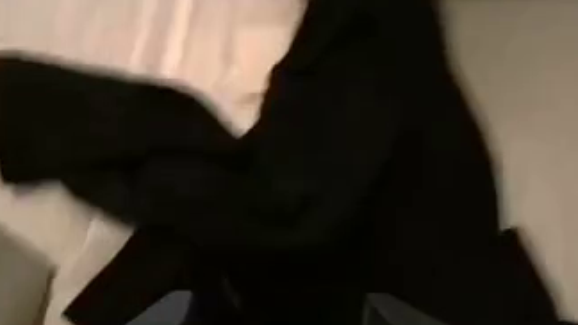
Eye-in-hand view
Taking depth into account, point (391, 286) and point (100, 36) are 0.237 m apart.
Measured from the camera, point (391, 286) is 0.291 m away.
The distance from the camera to point (466, 190) is 0.322 m.
The range from the camera to point (282, 202) is 0.296 m.
